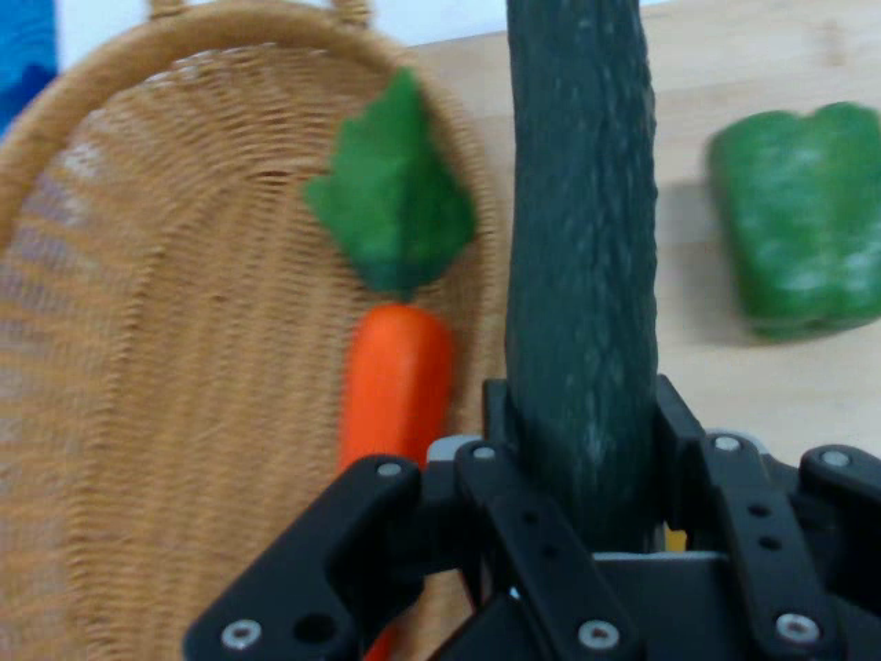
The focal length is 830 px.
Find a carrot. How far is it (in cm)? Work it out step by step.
Location: (398, 393)
Endpoints: (346, 384), (450, 392)
Size in the image = √((450 - 346)² + (392 - 384)²) = 104 px
Real size ≈ 4.3 cm
Depth = focal length · real size / size in the image = 830 · 4.3 / 104 = 34.3 cm
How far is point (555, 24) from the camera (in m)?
0.17
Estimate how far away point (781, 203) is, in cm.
29.1
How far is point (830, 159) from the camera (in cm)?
29.5
